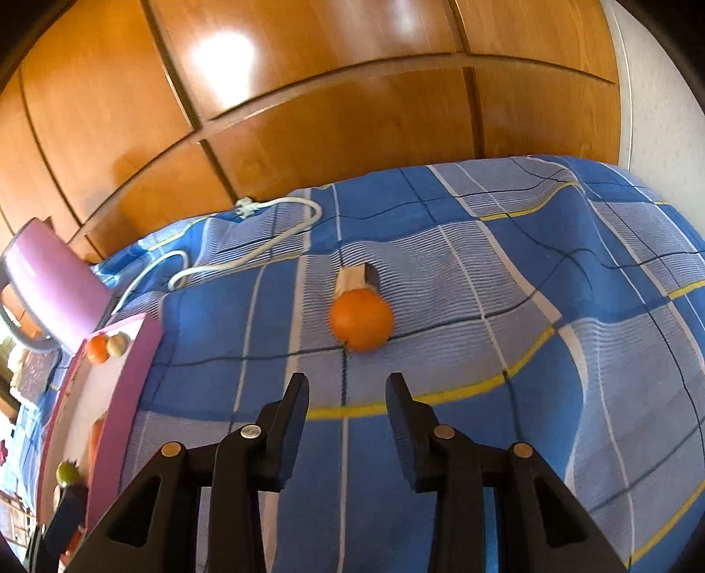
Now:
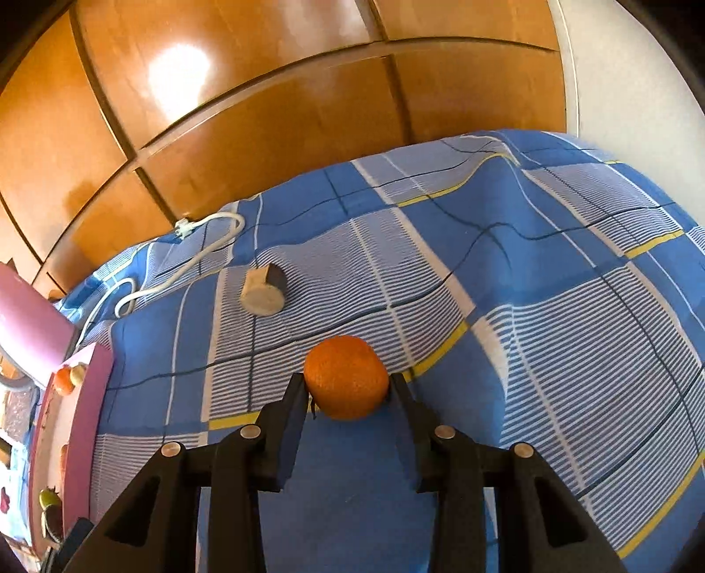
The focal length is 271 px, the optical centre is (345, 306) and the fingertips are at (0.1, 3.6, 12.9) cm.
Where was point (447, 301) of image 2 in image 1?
[534, 315]
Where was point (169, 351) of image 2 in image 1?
[240, 333]
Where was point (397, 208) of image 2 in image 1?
[481, 221]
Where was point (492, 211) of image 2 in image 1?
[574, 238]
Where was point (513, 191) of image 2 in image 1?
[589, 222]
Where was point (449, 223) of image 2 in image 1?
[530, 245]
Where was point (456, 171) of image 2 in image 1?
[530, 194]
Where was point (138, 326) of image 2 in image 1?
[196, 302]
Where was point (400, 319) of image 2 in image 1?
[493, 328]
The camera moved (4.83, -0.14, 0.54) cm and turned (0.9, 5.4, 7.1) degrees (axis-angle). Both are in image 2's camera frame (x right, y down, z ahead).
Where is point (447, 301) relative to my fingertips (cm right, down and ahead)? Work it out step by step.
Match in image 1: (534, 315)
Lens distortion: too large to triangulate
Depth: about 14.4 cm
Right of the camera: about 5.7 cm
Down from the camera: about -0.3 cm
Offset = (right, down, depth) - fingertips = (5.7, -0.3, 14.4) - (0.1, 3.6, 12.9) = (5.6, -3.9, 1.5) cm
Is that point where the fingertips would close? no
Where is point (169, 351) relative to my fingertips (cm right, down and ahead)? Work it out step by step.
Match in image 1: (240, 333)
Lens distortion: too large to triangulate
Depth: about 19.5 cm
Right of the camera: about -15.2 cm
Down from the camera: about 3.9 cm
Offset = (right, down, depth) - fingertips = (-15.2, 3.9, 19.5) - (0.1, 3.6, 12.9) = (-15.3, 0.3, 6.6) cm
Is that point where the fingertips would close? no
